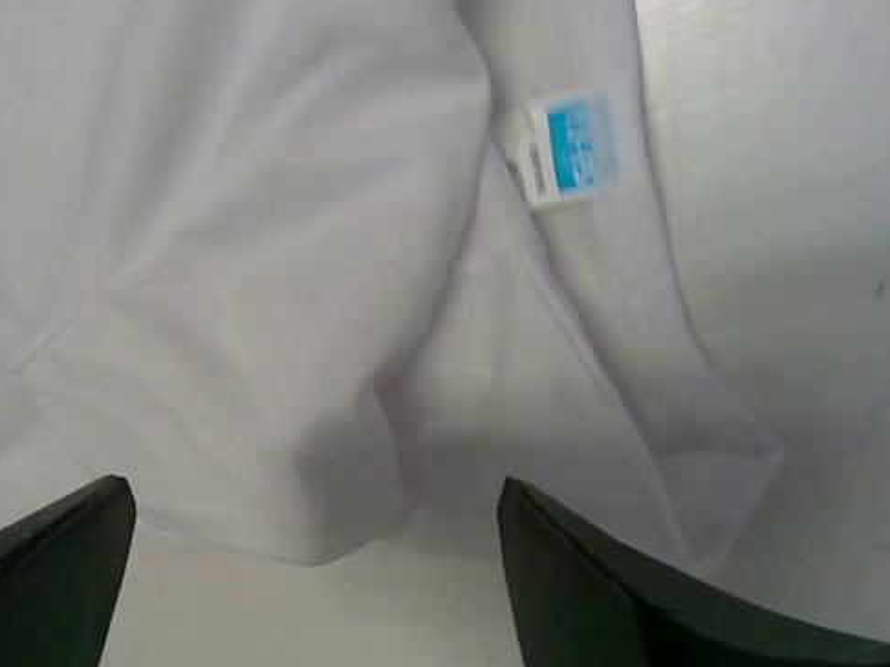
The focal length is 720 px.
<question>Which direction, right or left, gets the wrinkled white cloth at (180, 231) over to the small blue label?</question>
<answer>right</answer>
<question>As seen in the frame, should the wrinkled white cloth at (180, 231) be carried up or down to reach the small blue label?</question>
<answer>up</answer>
